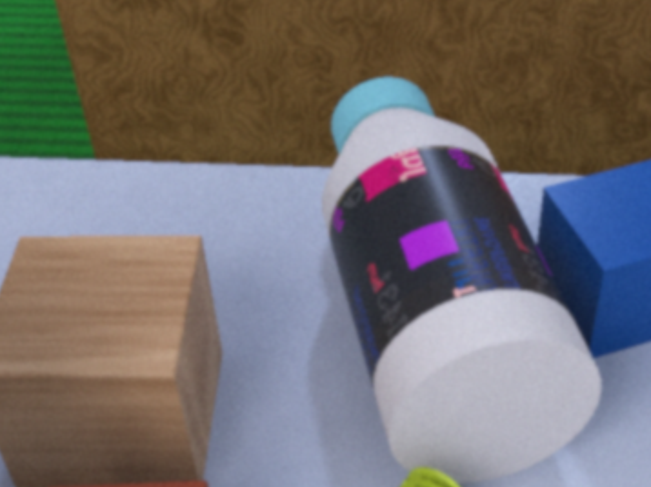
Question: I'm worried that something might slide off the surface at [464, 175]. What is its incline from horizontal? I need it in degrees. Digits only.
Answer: 19

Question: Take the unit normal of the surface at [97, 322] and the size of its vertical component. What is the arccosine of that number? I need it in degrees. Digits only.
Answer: 0

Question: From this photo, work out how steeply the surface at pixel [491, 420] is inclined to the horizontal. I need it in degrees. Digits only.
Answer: 90

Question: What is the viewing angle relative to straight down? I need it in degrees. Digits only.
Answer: 47

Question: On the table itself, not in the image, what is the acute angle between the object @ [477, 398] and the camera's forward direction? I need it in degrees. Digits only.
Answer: 8

